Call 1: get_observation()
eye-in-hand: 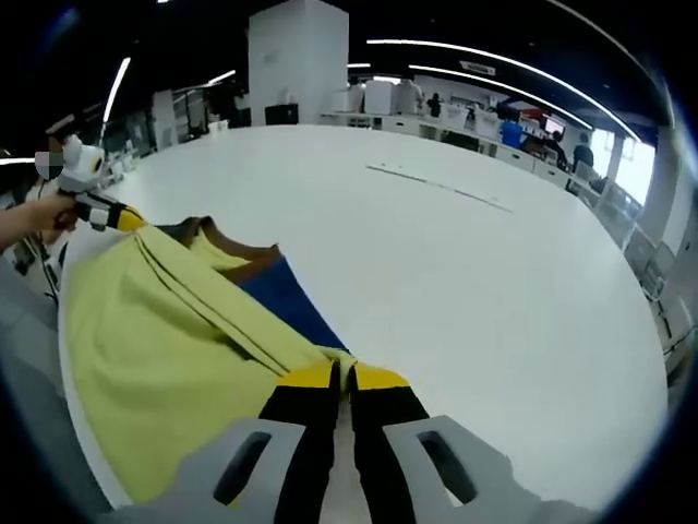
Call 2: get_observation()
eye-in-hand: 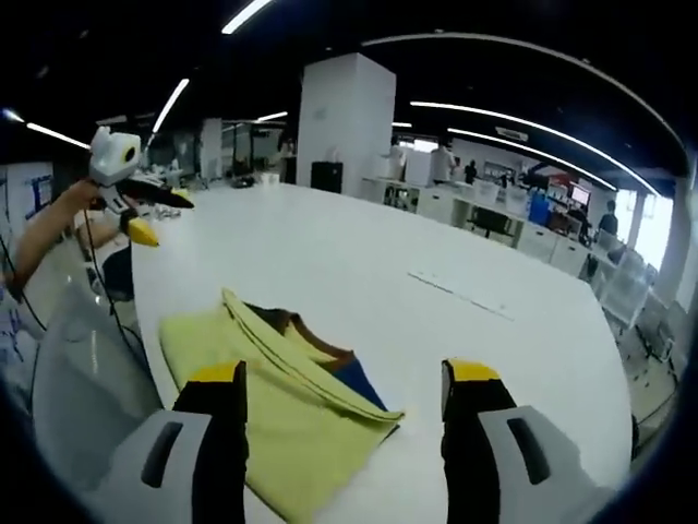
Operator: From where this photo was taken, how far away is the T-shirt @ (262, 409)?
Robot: approximately 225 millimeters
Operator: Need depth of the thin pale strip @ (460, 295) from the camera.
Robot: approximately 494 millimeters
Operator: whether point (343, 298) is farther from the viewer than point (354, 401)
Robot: yes
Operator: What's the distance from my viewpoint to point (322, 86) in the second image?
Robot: approximately 2563 millimeters
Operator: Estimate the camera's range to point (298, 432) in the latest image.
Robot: approximately 206 millimeters
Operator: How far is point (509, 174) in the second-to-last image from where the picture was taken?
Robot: approximately 548 millimeters
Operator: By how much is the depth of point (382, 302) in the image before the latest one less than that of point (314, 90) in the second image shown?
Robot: 2483 millimeters
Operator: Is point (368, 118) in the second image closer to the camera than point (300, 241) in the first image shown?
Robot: no
